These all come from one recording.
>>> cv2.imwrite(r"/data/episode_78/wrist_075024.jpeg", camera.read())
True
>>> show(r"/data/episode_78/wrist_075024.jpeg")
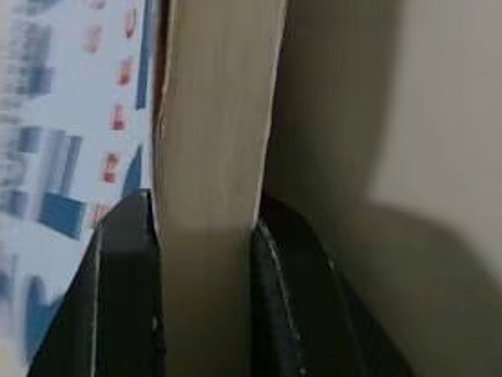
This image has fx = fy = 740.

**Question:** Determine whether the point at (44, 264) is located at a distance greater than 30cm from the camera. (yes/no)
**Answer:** No.

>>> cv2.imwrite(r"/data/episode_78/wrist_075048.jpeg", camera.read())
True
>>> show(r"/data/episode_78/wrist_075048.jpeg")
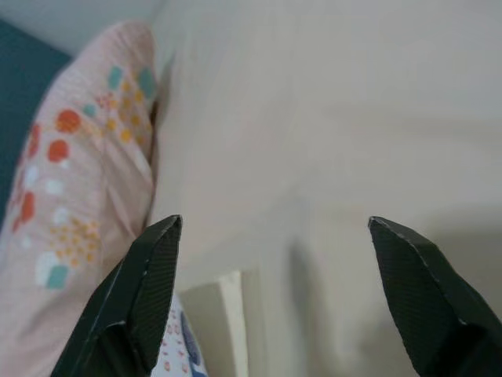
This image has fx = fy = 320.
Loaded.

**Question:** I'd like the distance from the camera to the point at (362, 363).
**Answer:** 12.2cm, roughly.

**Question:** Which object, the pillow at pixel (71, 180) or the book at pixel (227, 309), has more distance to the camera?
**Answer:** the pillow

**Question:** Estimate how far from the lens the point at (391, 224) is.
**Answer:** Depth: 10.1cm.

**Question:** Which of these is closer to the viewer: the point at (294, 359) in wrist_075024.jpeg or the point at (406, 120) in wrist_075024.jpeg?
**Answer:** The point at (294, 359) in wrist_075024.jpeg is nearer.

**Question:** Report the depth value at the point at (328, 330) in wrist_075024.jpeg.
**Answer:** It's about 7.5cm away.

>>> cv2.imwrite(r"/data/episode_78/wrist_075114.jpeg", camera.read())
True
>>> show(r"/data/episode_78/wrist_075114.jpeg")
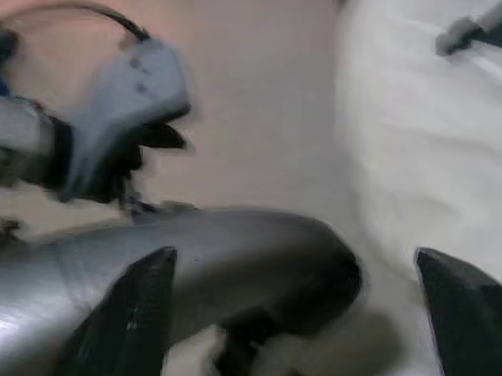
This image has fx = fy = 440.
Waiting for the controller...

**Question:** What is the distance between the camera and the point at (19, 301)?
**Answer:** Looks like 21.2cm.

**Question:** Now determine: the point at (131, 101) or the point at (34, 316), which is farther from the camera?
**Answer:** The point at (131, 101), it's more distant.

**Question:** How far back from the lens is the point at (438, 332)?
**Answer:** About 9.4cm from the camera.

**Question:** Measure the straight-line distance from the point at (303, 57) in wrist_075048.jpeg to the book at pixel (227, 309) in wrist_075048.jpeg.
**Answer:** Around 18.8cm.

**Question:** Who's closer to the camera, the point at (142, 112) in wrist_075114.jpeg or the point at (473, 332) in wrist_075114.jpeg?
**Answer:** Looks like the point at (473, 332) in wrist_075114.jpeg.

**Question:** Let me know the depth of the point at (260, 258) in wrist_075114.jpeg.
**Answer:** 28.2cm or so.

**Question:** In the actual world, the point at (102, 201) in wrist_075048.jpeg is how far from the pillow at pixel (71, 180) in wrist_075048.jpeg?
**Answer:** Roughly 4.3cm.

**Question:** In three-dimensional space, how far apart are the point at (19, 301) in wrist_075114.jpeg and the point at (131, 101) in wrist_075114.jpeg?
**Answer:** About 12.3cm, straight-line.

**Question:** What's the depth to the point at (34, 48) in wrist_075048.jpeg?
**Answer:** Around 89.5cm.

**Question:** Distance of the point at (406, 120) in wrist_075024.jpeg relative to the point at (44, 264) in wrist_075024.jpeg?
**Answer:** 9.8cm

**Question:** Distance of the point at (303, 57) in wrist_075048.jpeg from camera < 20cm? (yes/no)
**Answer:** No.

